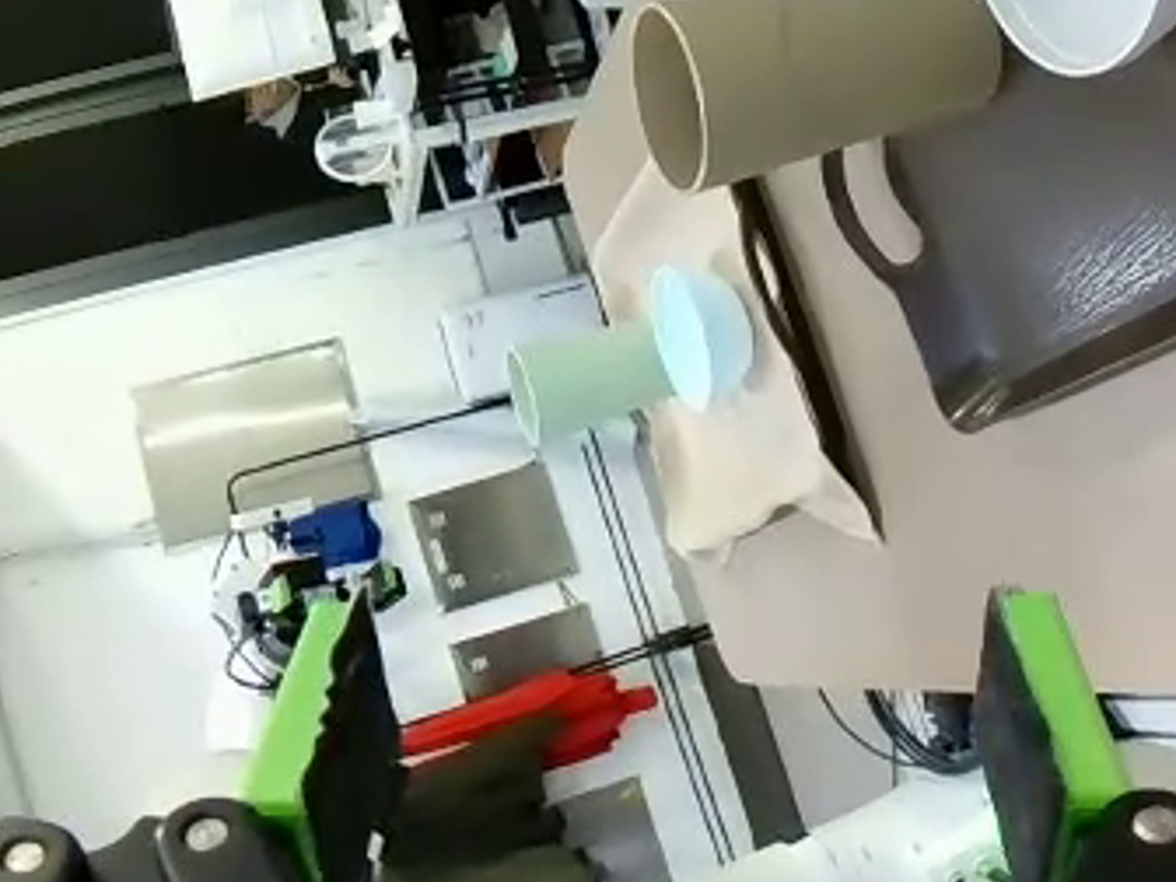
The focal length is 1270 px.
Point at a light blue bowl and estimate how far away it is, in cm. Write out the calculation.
Position in the image: (705, 341)
Endpoints: (682, 269), (723, 392)
Size in the image = sqrt((723 - 682)^2 + (392 - 269)^2) = 130 px
Actual size ≈ 9.4 cm
Depth = focal length * actual size / size in the image = 1270 * 9.4 / 130 = 91.8 cm
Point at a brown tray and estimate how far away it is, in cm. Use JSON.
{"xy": [1111, 218], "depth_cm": 53.8}
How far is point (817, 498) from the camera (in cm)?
91.0
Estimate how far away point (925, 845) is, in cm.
103.2
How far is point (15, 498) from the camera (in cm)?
414.1
